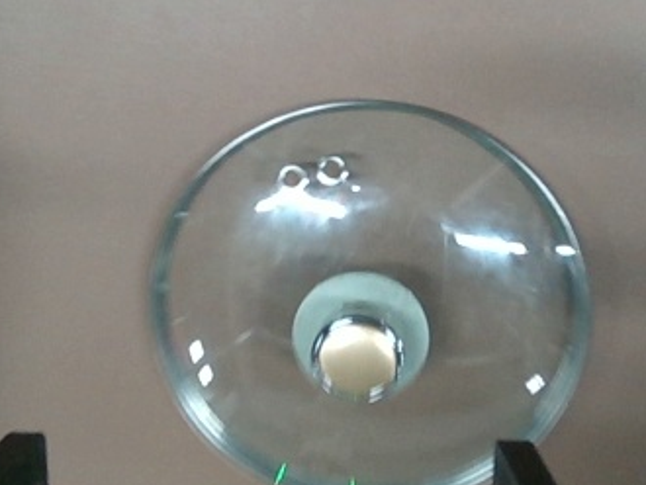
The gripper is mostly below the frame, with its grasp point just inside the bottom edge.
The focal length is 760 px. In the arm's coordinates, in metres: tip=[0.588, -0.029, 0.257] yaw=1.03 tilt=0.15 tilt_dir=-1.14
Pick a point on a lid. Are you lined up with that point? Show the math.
Lid: at (468, 304)
Going straight down, the gripper lands at: (340, 208)
Gap right in the picture ≈ 0.070 m
Gap up in the picture ≈ -0.055 m
Picture right, in the arm's axes = (cos(yaw), sin(yaw)) = (cos(1.03), sin(1.03)) = (0.515, 0.857)
Picture up, in the arm's axes = (-sin(yaw), cos(yaw)) = (-0.857, 0.515)
Move = gap right × picture right + gap up × picture up = 0.070 × (0.515, 0.857) + (-0.055) × (-0.857, 0.515) = (0.083, 0.032) m
New position = tip + move = (0.588, -0.029) + (0.083, 0.032) = (0.671, 0.003) m
Distance to move = √(0.083² + 0.032²) = 0.089 m
Lined up (within 0.02 m)? 0.089 ≥ 0.02, so no
